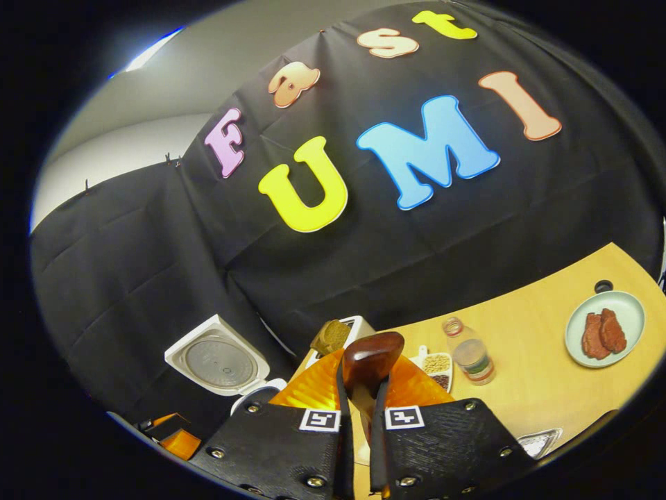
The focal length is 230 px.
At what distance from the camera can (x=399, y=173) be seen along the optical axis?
0.62 meters

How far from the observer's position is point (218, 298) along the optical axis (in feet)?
3.08

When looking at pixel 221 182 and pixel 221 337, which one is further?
pixel 221 182

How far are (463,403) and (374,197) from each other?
0.68 m

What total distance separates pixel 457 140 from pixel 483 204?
0.23m

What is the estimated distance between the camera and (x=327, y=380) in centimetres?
9.6

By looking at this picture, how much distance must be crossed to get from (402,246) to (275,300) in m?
0.62

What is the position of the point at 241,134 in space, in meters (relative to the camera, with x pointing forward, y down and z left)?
(0.783, -0.556, 0.411)

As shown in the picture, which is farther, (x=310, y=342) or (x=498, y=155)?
(x=310, y=342)

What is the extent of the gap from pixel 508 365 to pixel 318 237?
28.70 inches

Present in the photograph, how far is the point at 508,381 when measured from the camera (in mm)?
257

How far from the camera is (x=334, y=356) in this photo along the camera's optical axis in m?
0.12

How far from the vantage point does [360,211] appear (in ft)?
2.35

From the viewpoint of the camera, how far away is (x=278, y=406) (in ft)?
0.22

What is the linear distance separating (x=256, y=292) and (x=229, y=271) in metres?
0.18

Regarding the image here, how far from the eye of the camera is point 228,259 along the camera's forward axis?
0.97 meters

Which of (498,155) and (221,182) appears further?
(221,182)

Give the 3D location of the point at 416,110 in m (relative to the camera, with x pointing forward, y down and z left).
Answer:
(0.521, -0.487, -0.236)

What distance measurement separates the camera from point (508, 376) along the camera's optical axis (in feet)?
0.88

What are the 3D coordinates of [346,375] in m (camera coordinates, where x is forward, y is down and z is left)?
(0.092, 0.068, -0.005)

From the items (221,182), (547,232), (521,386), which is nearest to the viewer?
(521,386)

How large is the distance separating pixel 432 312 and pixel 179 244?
117.1 cm

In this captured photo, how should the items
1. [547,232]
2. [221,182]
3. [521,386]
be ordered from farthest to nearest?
1. [221,182]
2. [547,232]
3. [521,386]
